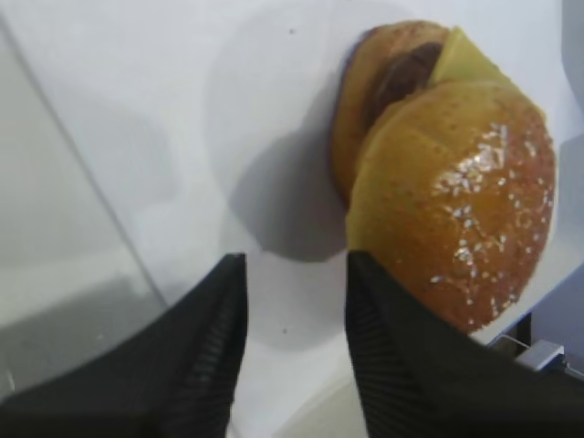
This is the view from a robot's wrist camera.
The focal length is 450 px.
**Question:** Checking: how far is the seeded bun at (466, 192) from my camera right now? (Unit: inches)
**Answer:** 5.0 inches.

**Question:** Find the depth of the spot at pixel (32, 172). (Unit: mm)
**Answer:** 115 millimeters.

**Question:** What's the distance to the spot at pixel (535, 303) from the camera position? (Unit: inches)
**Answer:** 10.7 inches.

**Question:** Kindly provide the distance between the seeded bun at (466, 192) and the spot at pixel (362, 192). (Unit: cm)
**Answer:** 2.9 centimeters.

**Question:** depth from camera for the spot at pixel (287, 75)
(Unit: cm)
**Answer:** 16.1 centimeters.

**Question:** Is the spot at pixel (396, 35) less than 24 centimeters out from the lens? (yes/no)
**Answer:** Yes.

